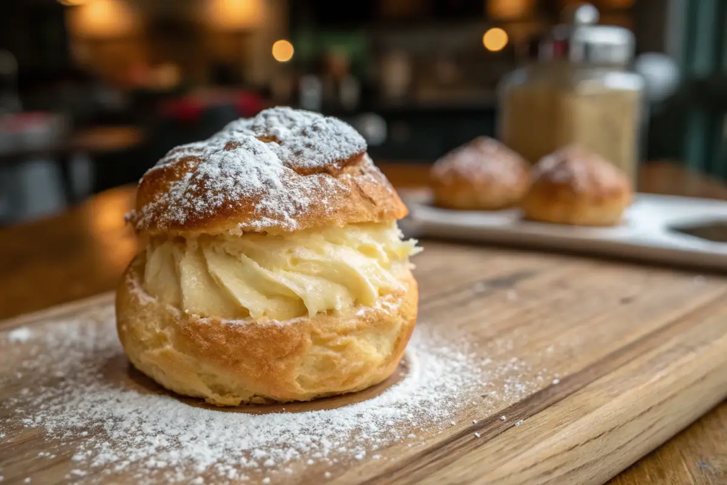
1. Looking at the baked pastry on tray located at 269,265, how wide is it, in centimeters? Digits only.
8.2
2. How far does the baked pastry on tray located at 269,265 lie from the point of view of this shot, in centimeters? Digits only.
26.6
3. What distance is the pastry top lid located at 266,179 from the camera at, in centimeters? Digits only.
26.7
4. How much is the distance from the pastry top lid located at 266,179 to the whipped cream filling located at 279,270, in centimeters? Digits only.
2.4
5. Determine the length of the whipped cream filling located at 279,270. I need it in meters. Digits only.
0.071
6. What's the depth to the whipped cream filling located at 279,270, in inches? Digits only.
10.5
